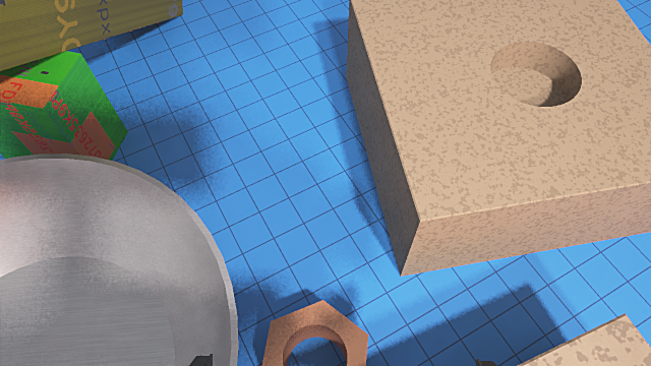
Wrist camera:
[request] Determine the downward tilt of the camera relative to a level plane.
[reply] 59 degrees
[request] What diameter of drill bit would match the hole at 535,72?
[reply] 38 millimetres
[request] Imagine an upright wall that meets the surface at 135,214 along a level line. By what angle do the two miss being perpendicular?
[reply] 50 degrees
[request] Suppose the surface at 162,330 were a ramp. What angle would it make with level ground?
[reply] 0 degrees
